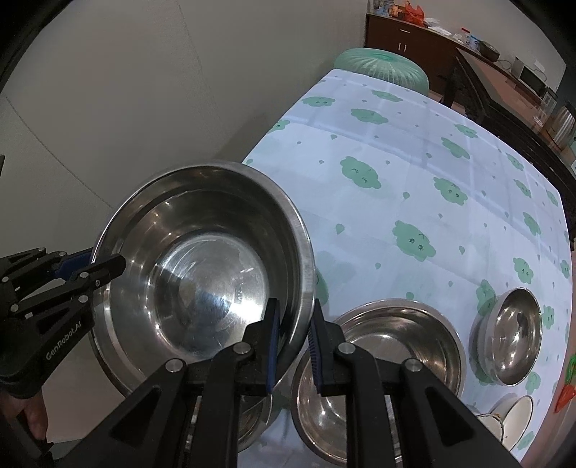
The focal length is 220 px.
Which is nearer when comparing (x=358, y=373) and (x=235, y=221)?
(x=358, y=373)

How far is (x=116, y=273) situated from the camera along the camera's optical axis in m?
0.138

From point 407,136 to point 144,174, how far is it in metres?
0.561

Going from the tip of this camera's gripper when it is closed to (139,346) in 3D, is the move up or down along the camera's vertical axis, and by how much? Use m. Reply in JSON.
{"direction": "down", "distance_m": 0.047}

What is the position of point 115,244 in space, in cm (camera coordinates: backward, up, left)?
(-14.4, 0.3, 14.8)

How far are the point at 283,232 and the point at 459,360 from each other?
21.4 centimetres

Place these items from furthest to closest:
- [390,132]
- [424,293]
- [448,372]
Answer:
[390,132] > [424,293] > [448,372]

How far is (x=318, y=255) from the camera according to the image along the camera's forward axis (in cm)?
26.7

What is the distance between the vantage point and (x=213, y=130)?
1.829ft

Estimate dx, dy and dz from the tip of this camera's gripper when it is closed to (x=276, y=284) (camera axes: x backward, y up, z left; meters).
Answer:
(-0.024, 0.011, 0.011)

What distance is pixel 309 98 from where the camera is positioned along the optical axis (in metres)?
0.386

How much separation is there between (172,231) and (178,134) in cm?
42.5

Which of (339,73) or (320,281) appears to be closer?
(320,281)

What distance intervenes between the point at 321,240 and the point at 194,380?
230 millimetres

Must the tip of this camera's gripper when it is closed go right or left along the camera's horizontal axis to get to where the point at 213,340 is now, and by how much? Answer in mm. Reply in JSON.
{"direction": "left", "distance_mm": 62}

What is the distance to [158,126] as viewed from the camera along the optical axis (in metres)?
0.381

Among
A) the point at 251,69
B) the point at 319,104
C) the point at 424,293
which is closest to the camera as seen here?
the point at 424,293

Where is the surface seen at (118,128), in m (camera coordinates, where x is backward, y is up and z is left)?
(-0.291, 0.239, 0.344)

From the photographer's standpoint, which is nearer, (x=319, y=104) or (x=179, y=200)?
(x=179, y=200)

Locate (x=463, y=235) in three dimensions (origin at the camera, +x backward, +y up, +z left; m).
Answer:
(-0.253, 0.019, -0.255)

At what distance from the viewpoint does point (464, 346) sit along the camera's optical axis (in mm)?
201

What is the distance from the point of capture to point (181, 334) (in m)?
0.160

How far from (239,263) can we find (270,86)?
2.705 ft

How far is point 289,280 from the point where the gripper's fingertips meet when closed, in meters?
0.018

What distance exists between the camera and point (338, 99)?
37.8 cm

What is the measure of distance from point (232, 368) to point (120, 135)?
0.484 metres

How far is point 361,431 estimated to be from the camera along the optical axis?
4.0 cm
